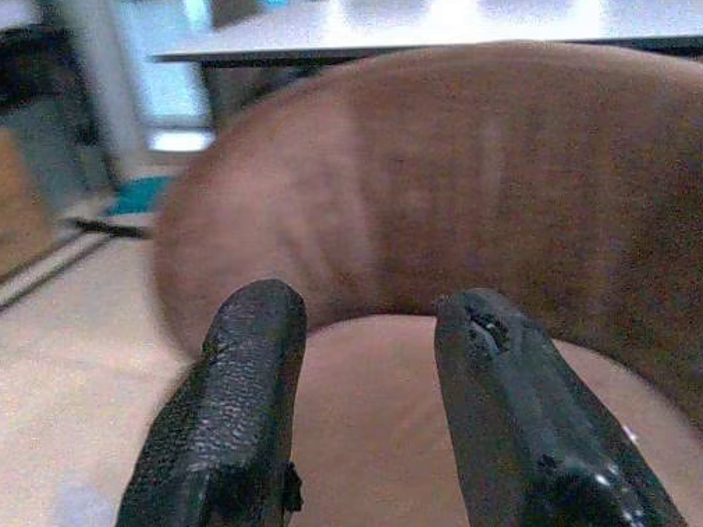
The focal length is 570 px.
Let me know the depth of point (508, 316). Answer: 0.083 m
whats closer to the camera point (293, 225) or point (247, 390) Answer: point (247, 390)
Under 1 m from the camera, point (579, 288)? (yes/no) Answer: yes
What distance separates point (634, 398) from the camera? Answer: 0.690 m
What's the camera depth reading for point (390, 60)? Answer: 0.833 m
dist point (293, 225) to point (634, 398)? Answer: 0.475 m
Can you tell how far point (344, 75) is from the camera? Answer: 0.830 m
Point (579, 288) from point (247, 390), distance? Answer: 0.743 m
